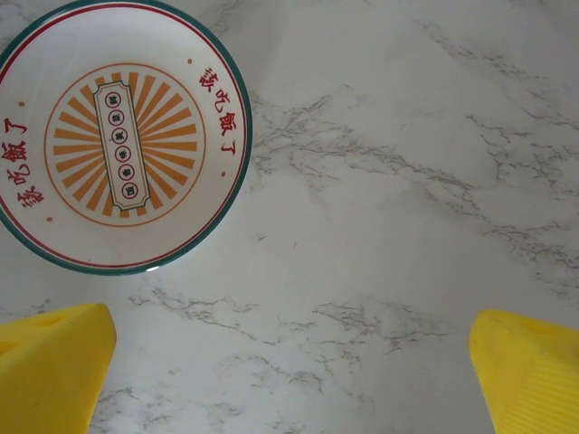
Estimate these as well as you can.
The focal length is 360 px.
Tell me how the hand must move, in its own frame, to be at the round plate at 125,117. Give it in centimeters. Write numbers in words.

Left: thirteen centimetres, up: one centimetre and forward: twenty centimetres.

